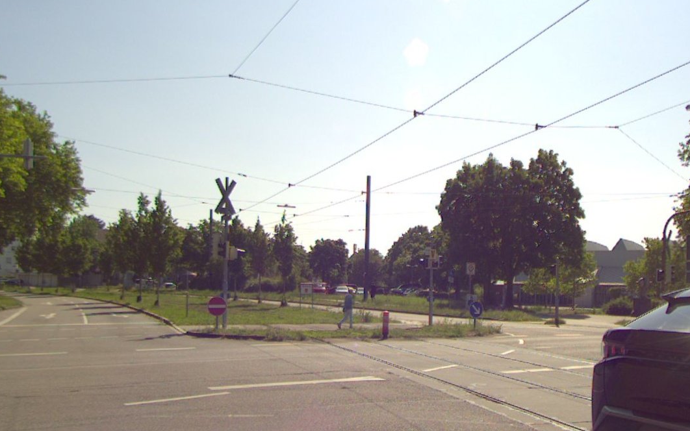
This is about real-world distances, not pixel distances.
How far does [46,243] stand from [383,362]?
70.6 m

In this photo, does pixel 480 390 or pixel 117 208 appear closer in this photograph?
pixel 480 390

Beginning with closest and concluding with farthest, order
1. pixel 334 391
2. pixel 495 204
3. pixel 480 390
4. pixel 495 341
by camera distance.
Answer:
pixel 334 391, pixel 480 390, pixel 495 341, pixel 495 204

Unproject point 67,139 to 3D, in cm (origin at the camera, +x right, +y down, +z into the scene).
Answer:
(-2406, -620, 5771)

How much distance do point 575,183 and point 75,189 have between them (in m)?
42.5

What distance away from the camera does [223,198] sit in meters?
23.2

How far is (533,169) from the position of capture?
54700mm

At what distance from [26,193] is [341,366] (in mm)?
49695

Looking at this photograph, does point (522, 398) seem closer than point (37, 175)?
Yes

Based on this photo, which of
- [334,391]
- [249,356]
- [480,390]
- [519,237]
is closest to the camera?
[334,391]

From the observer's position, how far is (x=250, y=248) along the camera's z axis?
50822mm

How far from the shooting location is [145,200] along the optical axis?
46558 mm

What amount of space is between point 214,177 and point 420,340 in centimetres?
1034

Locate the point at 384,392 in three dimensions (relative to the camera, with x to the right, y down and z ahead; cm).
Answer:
(53, 229, 841)

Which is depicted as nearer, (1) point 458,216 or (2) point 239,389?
(2) point 239,389

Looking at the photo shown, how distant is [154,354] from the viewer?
1279 cm

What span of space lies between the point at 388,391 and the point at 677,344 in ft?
18.7

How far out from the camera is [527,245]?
52547mm

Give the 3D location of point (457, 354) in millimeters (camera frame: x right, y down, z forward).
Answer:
(2441, 2896, 13557)

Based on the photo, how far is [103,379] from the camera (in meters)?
9.28

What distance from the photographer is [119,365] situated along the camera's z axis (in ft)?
35.8

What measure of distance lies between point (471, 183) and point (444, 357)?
38443mm

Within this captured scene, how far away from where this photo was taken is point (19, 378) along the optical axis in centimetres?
923
